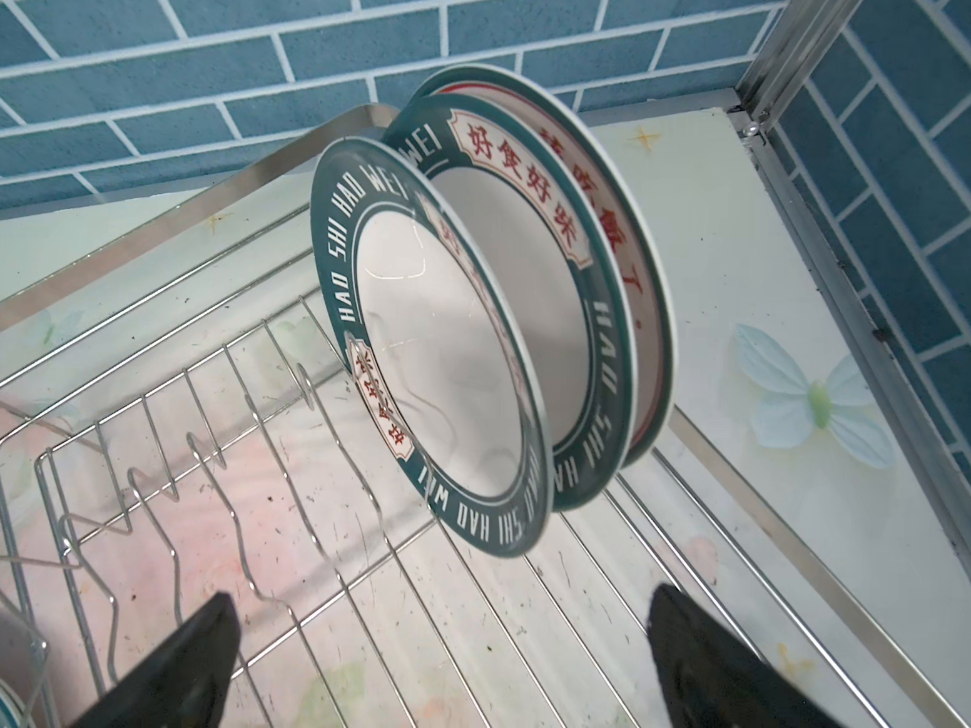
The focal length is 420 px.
Operator question: how far should I jog the arm left/right and up/down to center on the green-rimmed white round plate seen at [518, 200], in cm? Round it.
right 3 cm and up 7 cm
Left or right: which way must the jaws travel to line up with the dish rack seen at [180, 468]?
left
What's the distance from my viewpoint to the dish rack seen at [180, 468], in cm? Round it.
29 cm
Along the line the hand is pointing, how far ahead of the fingertips does the green-rimmed white round plate seen at [518, 200] lie, in cm? Round it.
10 cm
